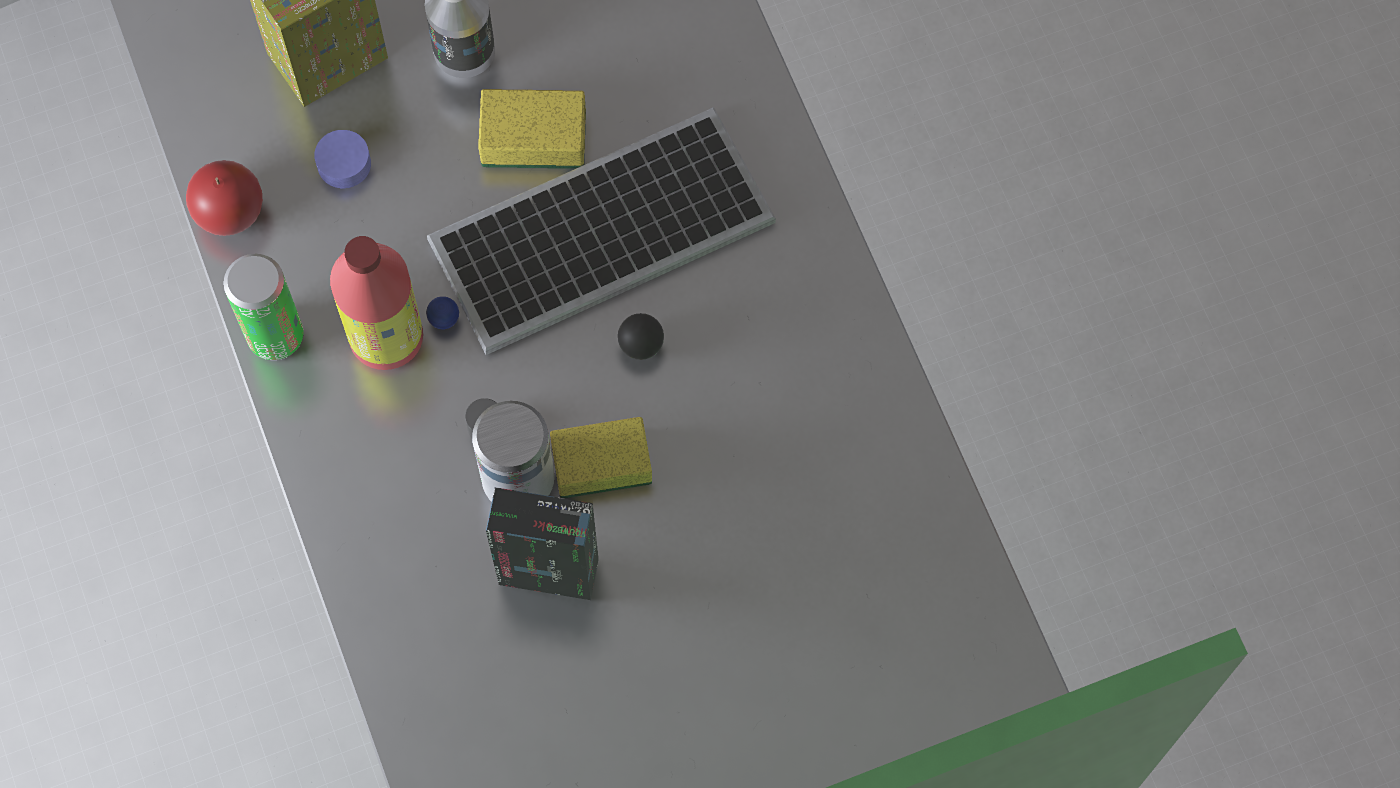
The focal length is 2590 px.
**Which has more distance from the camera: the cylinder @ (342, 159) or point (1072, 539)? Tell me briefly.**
The farther one is point (1072, 539).

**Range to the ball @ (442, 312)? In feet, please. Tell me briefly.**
Approximately 7.8 ft.

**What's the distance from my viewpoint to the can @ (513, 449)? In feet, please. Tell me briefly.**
7.4 ft, roughly.

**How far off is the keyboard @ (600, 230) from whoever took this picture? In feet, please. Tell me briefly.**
Estimated at 8.0 ft.

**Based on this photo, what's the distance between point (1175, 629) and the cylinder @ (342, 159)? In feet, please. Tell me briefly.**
Close to 4.2 ft.

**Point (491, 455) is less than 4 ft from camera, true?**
Nope

